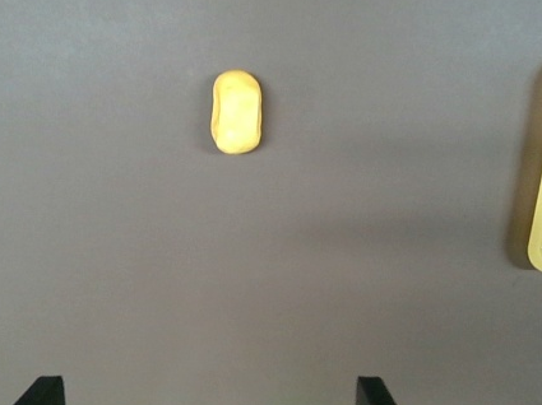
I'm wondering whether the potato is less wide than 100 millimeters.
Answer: yes
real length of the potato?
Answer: Around 90 millimeters long.
